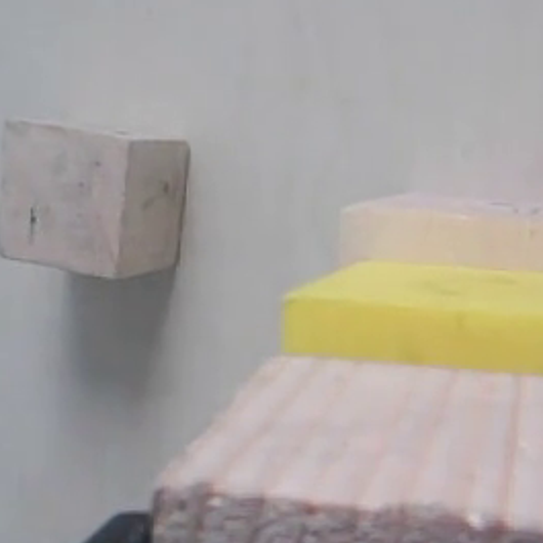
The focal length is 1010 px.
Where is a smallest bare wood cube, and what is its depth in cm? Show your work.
Position in the image: (93, 197)
Endpoints: (0, 190), (183, 213)
Span in the image = √((183 - 0)² + (213 - 190)²) = 184 px
True span ≈ 5.3 cm
Depth = focal length × true span / span in the image = 1010 × 5.3 / 184 = 29.1 cm
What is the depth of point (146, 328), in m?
0.327
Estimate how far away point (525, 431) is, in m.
0.119
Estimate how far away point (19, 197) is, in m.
0.287
